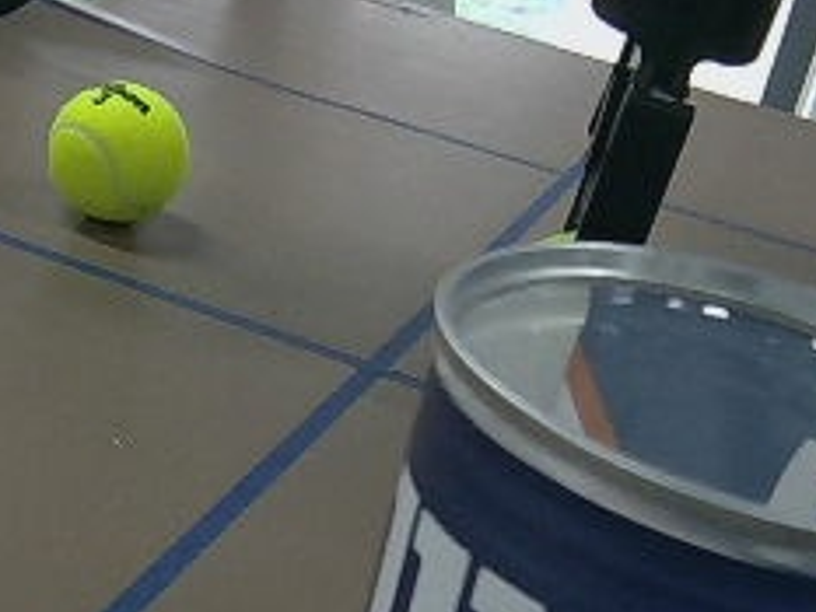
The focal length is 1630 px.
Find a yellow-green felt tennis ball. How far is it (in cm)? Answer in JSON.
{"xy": [113, 141], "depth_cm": 76.3}
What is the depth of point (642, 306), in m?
0.217
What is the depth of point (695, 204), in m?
1.054
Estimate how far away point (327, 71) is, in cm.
115.6
